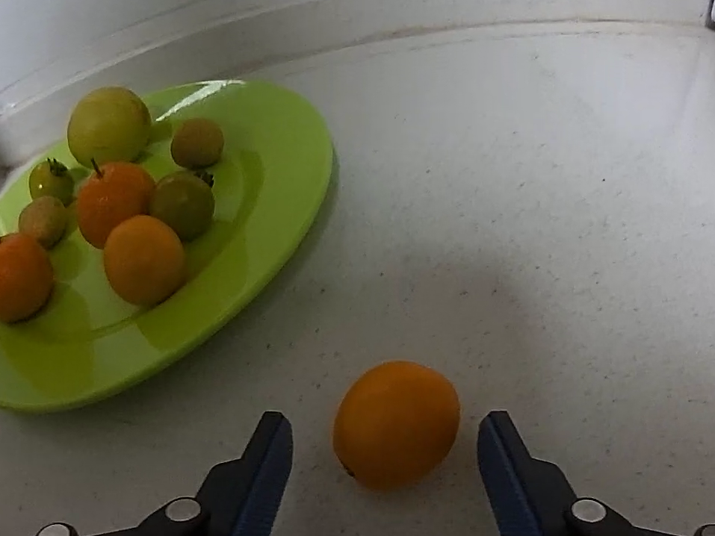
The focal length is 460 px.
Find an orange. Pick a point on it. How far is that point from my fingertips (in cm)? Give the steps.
Where the fingertips would meet: at (388, 424), depth ≈ 12.9 cm
Orange: at (397, 434), depth ≈ 10.9 cm
Forward = object depth − fingertip depth = 10.9 − 12.9 = -2.0 cm
Right of the fingertips ≈ 0.2 cm
Down from the fingertips ≈ -0.3 cm
Total distance = √(forward² + right² + down²) = √((-2.0)² + 0.2² + (-0.3)²) = 2.0 cm
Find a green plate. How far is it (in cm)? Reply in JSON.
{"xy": [267, 248], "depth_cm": 16.1}
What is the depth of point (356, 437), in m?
0.111
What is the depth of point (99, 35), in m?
0.249
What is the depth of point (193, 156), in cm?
20.8
